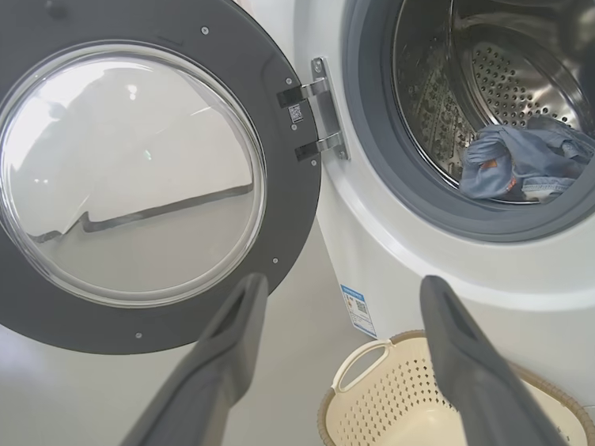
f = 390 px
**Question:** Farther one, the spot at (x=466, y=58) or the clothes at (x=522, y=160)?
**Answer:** the spot at (x=466, y=58)

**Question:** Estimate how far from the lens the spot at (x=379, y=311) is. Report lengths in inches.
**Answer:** approx. 26.4 inches

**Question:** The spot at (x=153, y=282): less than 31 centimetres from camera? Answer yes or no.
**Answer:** no

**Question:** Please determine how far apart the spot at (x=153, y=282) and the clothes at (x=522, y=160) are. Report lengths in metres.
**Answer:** approx. 0.470 metres

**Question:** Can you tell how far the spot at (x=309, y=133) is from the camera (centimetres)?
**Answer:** approx. 54.4 centimetres

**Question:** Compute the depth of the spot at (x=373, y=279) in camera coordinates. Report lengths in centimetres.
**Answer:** approx. 63.8 centimetres

